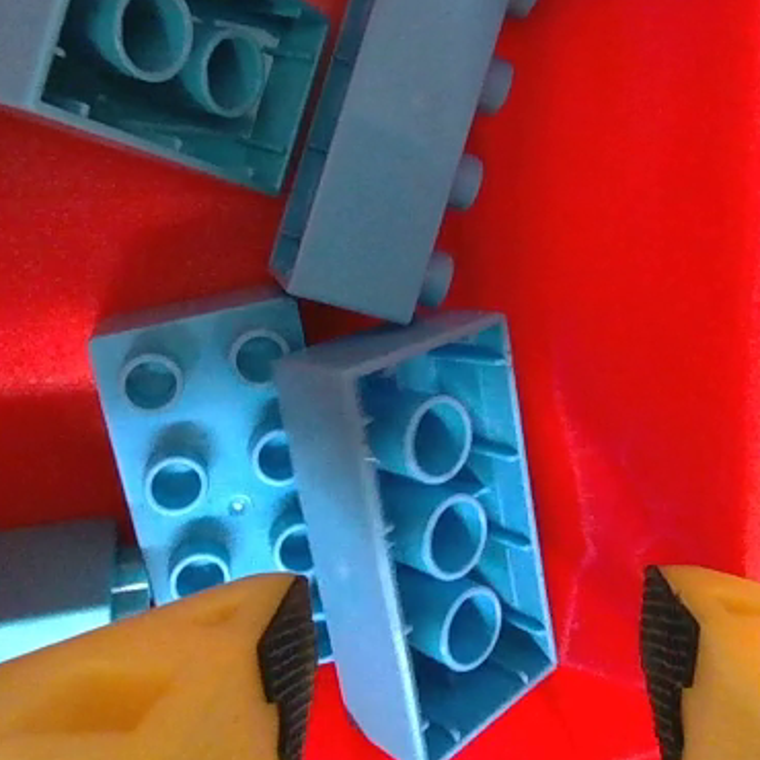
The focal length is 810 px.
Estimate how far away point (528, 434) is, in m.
0.14
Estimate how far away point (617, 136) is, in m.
0.11
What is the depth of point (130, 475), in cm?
12.0
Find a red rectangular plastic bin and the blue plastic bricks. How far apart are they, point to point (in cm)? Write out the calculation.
Red rectangular plastic bin: at (689, 118), depth ≈ 9.8 cm
Blue plastic bricks: at (401, 97), depth ≈ 11.5 cm
Gap in the image plane ≈ 3.7 cm
Depth gap = 11.5 - 9.8 = 1.7 cm
Distance = √(gap in the image plane² + depth gap²) = √(3.7² + 1.7²) = 4.1 cm
